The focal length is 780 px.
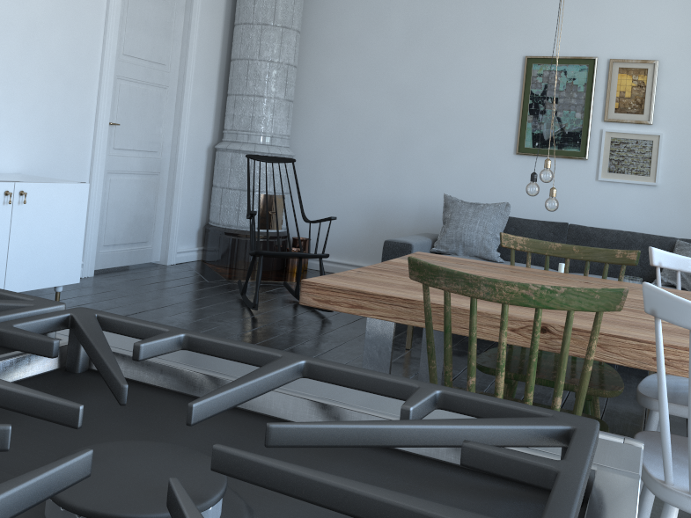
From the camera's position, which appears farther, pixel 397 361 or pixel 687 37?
pixel 687 37

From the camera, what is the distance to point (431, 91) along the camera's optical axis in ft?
21.7

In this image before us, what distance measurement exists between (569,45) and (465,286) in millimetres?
5057

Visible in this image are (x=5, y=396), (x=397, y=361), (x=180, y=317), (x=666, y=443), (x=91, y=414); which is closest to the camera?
(x=5, y=396)

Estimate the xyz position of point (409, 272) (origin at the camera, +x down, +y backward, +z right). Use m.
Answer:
(0.03, -1.79, 0.15)

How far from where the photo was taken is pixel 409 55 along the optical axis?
667 cm

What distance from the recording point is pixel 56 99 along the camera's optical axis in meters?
5.02

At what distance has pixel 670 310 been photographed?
5.17 feet

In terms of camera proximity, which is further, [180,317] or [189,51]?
[189,51]

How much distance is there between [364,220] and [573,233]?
6.06 feet

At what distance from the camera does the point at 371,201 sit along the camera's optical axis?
6.92 metres

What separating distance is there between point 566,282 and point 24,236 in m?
3.02

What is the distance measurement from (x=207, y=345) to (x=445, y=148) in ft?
20.7

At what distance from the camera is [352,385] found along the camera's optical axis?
436 millimetres

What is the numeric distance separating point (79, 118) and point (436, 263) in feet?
11.6

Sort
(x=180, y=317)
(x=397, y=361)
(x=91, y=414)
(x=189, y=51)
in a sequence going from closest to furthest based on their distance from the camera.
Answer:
(x=91, y=414), (x=397, y=361), (x=180, y=317), (x=189, y=51)

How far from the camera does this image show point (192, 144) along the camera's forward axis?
6601 mm

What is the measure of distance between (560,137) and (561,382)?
491 centimetres

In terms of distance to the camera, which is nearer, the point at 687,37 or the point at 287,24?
the point at 687,37

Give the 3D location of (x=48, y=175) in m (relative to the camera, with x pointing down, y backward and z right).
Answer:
(-0.55, -5.08, -1.99)

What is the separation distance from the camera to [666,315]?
5.20 feet

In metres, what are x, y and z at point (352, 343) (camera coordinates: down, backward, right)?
(0.47, -4.50, 0.04)

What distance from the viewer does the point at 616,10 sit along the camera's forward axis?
6.02 metres
